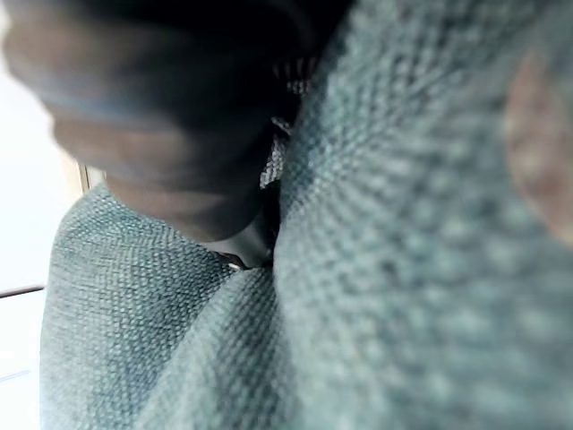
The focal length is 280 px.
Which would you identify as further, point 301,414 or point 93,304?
point 93,304

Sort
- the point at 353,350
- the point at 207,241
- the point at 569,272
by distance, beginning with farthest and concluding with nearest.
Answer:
the point at 207,241, the point at 353,350, the point at 569,272

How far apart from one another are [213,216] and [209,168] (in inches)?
0.58

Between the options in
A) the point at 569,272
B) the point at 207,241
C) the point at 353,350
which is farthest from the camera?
the point at 207,241

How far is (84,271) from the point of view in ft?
0.307

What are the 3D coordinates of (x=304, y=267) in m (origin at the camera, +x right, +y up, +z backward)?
(0.008, -0.010, -0.070)

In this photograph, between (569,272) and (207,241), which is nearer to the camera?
(569,272)

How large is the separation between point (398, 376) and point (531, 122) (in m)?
0.044

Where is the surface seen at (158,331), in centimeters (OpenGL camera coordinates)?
(-3.5, -3.1, -8.6)

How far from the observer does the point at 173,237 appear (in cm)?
9.5

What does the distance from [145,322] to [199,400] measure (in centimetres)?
3.0

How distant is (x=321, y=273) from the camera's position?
6.5 centimetres

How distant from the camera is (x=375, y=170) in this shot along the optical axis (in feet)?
0.191

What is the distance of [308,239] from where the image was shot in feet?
0.232

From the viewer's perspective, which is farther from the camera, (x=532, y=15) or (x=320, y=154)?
(x=320, y=154)

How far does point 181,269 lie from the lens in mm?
91

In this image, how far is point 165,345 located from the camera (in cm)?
8.6

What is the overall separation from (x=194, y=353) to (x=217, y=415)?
19 mm

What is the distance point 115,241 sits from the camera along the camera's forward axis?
0.095 metres

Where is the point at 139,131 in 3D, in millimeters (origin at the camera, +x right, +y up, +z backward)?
(-26, 19, -54)

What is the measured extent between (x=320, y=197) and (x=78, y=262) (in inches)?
3.35

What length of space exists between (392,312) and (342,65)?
5.1 centimetres

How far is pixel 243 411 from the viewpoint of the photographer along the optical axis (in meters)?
0.065
